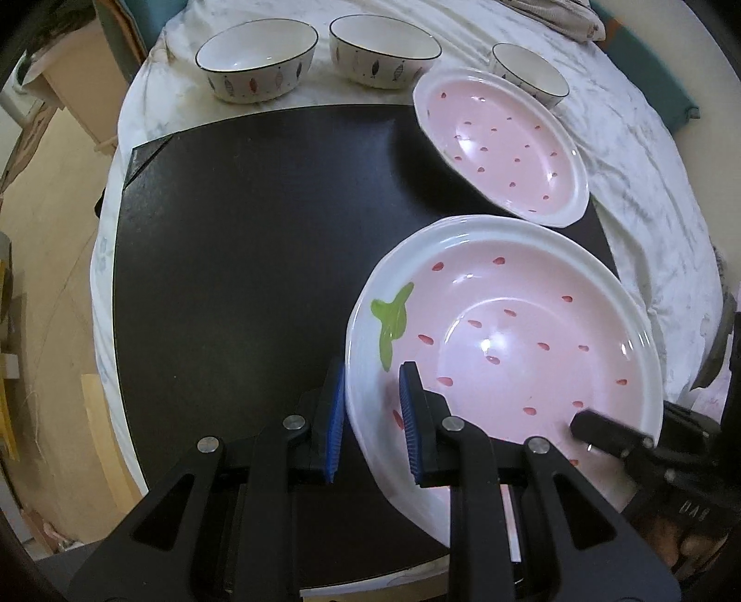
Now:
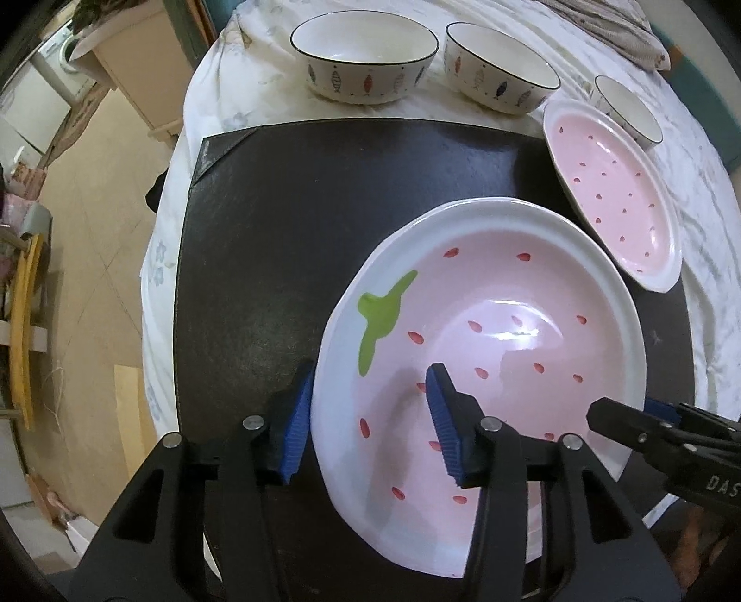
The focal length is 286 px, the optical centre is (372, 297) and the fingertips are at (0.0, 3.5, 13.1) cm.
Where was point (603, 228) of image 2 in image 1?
[486, 176]
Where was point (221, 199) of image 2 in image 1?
[148, 197]
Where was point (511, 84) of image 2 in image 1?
[383, 62]
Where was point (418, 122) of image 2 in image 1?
[301, 109]
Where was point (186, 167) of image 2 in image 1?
[120, 174]
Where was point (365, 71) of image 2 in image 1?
[249, 76]
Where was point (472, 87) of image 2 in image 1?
[352, 71]
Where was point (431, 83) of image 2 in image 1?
[321, 72]
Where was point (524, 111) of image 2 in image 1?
[405, 84]
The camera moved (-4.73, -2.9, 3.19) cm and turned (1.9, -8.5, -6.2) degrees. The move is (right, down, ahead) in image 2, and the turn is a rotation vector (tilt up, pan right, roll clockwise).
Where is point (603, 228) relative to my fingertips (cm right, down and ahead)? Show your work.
Match in image 1: (486, 176)
Lens distortion: too large to triangulate
Depth by eye ~ 17.2 cm
Right of the camera ~ 18.8 cm
Down from the camera ~ -5.7 cm
From the fingertips = (right, down, depth) - fingertips = (18.8, -5.7, 17.2) - (0.0, 3.5, 13.1) = (18.8, -9.2, 4.1) cm
Is that point where the fingertips would close? no
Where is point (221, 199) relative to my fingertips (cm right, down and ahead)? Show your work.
Match in image 1: (148, 197)
Lens distortion: too large to triangulate
Depth by eye ~ 15.8 cm
Right of the camera ~ -9.8 cm
Down from the camera ~ -6.3 cm
From the fingertips = (right, down, depth) - fingertips = (-9.8, -6.3, 15.8) - (0.0, 3.5, 13.1) = (-9.8, -9.8, 2.7) cm
Is that point where the fingertips would close? no
